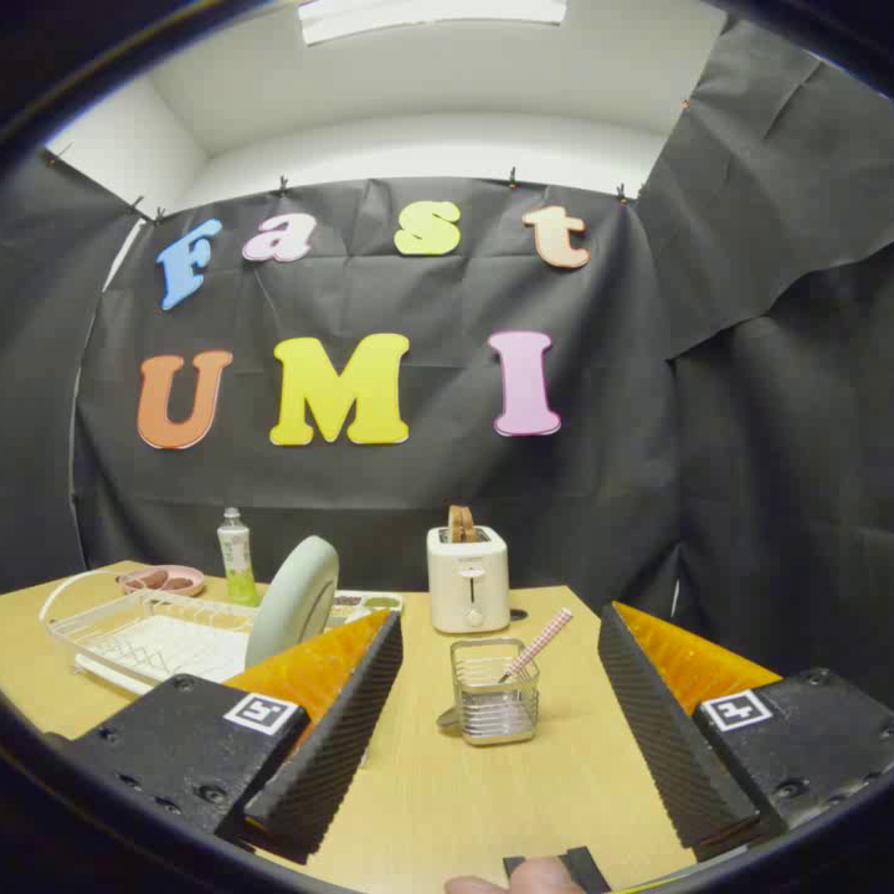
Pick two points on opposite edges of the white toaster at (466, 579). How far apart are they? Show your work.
Actual span ≈ 11.8 cm
Opposite edges: (429, 581), (507, 577)
Apparent span = √((507 - 429)² + (581 - 577)²) = 78 px
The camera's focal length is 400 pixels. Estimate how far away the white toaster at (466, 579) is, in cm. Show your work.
Distance = focal length · actual span / apparent span = 400 · 11.8 / 78 = 60.5 cm
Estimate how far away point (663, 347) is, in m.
1.046
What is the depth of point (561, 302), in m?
1.043
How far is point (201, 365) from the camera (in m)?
0.836
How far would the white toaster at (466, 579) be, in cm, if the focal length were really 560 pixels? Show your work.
Distance = focal length · actual span / apparent span = 560 · 11.8 / 78 = 84.7 cm
